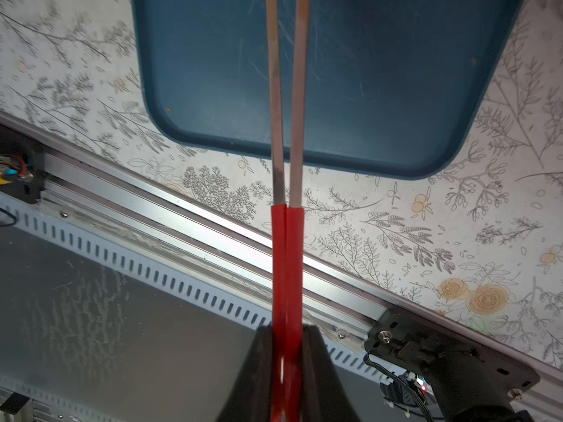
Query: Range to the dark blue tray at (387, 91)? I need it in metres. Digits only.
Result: 0.191
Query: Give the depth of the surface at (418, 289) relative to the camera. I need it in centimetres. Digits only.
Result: 26.7
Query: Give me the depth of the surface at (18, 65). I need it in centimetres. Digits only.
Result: 22.1
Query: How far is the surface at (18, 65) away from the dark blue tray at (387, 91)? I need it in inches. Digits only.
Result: 13.3
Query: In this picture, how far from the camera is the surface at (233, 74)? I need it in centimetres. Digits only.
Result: 19.8
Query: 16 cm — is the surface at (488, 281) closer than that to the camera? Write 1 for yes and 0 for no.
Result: 0
